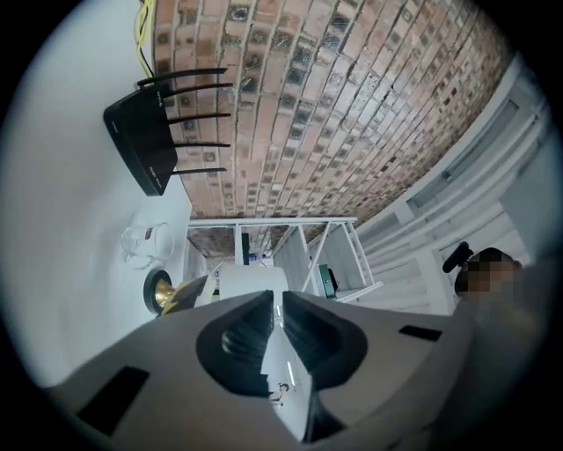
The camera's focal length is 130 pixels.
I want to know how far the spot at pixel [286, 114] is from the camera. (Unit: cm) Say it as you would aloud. forty-three centimetres
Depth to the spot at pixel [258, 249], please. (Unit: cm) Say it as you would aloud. one hundred seventy-eight centimetres
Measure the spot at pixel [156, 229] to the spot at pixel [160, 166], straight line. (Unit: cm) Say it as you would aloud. twenty-one centimetres
